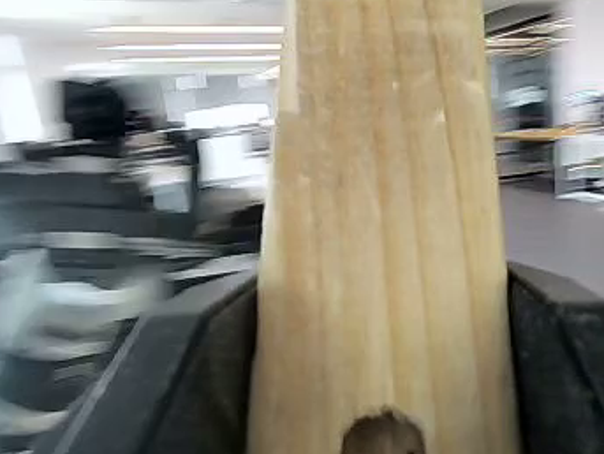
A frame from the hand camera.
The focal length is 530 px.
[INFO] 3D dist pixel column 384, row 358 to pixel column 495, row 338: 1.7cm
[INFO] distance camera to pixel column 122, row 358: 6.9cm
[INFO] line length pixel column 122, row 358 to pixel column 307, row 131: 4.4cm
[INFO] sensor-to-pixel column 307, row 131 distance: 9.1cm
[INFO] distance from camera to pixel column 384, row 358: 7.6cm
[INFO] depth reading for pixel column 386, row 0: 9.8cm
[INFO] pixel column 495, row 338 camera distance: 7.6cm
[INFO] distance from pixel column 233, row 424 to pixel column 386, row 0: 7.7cm
